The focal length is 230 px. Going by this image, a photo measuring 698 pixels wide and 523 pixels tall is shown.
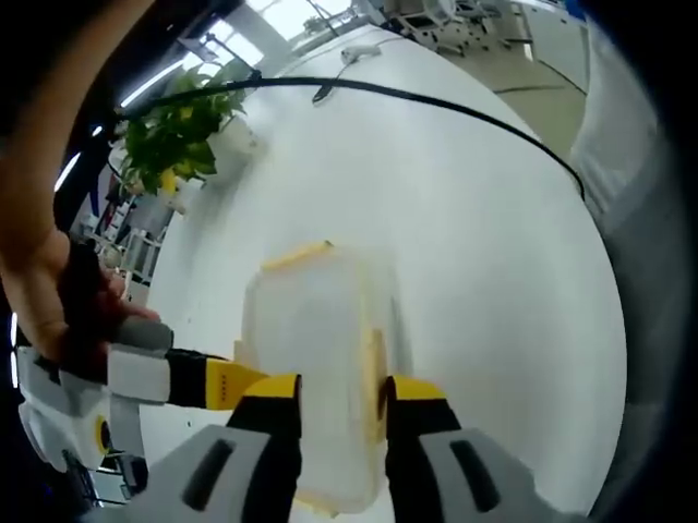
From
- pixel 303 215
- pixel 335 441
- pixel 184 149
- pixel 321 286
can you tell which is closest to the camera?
pixel 335 441

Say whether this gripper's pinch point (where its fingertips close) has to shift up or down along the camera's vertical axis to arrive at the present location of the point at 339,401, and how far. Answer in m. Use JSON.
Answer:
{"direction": "down", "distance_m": 0.065}

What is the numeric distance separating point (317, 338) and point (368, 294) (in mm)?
65

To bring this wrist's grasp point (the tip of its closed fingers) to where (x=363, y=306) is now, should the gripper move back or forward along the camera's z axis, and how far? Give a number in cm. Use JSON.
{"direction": "forward", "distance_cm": 7.8}

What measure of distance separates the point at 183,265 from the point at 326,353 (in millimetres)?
510

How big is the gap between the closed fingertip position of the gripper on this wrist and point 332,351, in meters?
0.08

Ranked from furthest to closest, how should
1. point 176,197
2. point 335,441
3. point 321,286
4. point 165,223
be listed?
1. point 165,223
2. point 176,197
3. point 321,286
4. point 335,441

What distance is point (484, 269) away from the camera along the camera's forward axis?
15.8 cm

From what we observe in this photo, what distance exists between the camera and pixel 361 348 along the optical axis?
0.19 metres

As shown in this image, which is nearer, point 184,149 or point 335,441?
point 335,441

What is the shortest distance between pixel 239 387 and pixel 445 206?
212 mm

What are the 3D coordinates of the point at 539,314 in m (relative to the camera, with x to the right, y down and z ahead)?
(0.143, 0.032, 0.122)

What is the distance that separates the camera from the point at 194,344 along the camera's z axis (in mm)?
339

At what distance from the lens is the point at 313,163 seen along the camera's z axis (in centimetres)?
32.8

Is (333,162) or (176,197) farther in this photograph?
(176,197)

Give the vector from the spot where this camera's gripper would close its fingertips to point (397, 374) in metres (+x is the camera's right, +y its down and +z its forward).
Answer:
(0.044, 0.032, 0.041)

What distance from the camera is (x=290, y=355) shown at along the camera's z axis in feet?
0.73

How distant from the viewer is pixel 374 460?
0.468 ft

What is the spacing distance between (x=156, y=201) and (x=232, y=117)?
2.04 metres

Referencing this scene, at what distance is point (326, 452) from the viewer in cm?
16.4

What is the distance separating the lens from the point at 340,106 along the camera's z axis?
370 millimetres

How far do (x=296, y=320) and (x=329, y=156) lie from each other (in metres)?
0.24

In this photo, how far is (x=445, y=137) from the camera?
0.22 metres

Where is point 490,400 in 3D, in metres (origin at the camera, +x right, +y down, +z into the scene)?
(0.104, 0.094, 0.121)

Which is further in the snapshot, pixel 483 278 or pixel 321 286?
pixel 321 286

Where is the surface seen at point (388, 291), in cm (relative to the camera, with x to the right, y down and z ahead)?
(3.7, 1.8, 19.5)

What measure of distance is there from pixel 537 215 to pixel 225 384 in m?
0.25
